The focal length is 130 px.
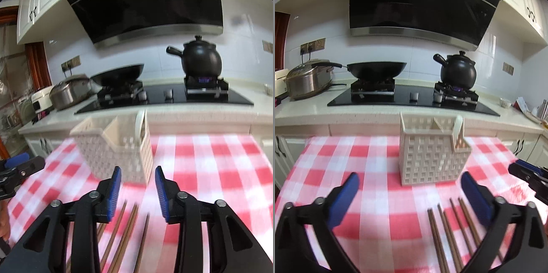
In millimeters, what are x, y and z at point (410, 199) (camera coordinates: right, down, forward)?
(-2, 134, 253)

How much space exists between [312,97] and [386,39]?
2.025 feet

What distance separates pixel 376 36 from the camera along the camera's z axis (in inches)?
27.28

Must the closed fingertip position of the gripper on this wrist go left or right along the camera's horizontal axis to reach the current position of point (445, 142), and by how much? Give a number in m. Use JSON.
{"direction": "right", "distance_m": 0.062}

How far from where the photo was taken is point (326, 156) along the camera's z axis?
328mm

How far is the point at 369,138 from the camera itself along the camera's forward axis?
0.434 m

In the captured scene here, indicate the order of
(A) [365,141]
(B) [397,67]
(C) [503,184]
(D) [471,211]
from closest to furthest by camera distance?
(D) [471,211], (C) [503,184], (A) [365,141], (B) [397,67]

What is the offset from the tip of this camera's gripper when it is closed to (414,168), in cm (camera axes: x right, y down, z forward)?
(0.7, 2.6, 12.0)

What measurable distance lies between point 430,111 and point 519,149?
0.724 meters

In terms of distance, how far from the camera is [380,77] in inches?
21.64

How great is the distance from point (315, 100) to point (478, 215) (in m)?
0.703

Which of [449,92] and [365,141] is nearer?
[365,141]

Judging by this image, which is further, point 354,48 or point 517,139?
point 354,48

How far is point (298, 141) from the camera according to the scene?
0.413 metres

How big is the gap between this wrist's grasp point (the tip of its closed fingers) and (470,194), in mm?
64

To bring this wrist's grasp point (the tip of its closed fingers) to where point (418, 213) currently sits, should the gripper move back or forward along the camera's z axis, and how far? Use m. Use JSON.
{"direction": "forward", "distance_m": 0.095}

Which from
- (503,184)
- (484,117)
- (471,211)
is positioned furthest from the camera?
(484,117)

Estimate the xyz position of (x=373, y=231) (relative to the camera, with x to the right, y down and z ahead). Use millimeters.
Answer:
(-67, 171, 181)

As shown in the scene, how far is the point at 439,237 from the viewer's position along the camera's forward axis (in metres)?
0.178

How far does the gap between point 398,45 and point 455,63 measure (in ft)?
1.492

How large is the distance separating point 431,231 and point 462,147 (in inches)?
7.64

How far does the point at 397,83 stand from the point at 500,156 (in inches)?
31.12

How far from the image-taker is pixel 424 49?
795mm

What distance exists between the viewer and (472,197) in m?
0.088

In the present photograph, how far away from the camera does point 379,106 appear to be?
435 millimetres

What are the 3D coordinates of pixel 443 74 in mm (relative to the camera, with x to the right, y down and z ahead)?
(175, -338, 638)

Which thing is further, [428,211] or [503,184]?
[503,184]
